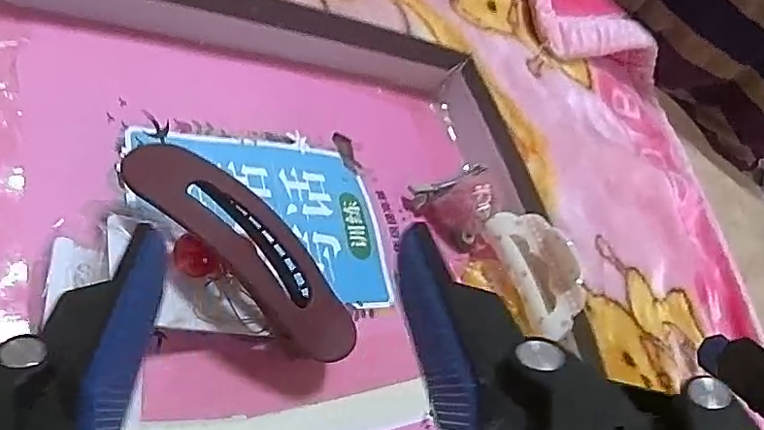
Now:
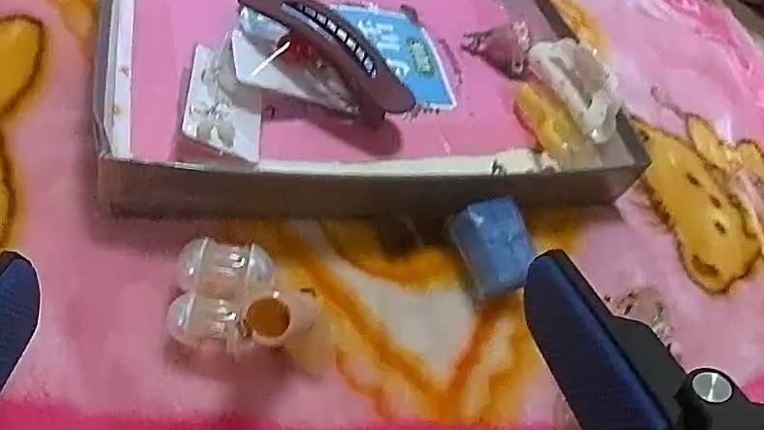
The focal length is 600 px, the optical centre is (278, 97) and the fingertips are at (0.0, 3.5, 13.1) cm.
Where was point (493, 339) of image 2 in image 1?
out of view
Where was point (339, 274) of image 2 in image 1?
out of view
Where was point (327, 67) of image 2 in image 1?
[242, 281]
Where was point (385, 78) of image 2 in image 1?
[322, 303]
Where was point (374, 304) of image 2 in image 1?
out of view
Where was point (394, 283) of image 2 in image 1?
out of view
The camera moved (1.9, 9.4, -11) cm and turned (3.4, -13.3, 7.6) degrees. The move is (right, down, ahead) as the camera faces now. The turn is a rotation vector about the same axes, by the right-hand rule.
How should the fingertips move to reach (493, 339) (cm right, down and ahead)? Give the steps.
In image 1: out of view, so can't triangulate
Depth ≈ 24.4 cm
Right of the camera ≈ 9.8 cm
Down from the camera ≈ 11.0 cm
From the fingertips = (right, down, depth) - fingertips = (9.8, 11.0, 24.4) - (0.0, 3.5, 13.1) = (9.8, 7.5, 11.3) cm
Between the fingers? no
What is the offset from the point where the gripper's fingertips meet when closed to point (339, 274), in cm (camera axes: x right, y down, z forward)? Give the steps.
In image 1: out of view, so can't triangulate
Depth ≈ 25.4 cm
Right of the camera ≈ 2.7 cm
Down from the camera ≈ 7.8 cm
From the fingertips = (right, down, depth) - fingertips = (2.7, 7.8, 25.4) - (0.0, 3.5, 13.1) = (2.7, 4.3, 12.3) cm
Between the fingers? no
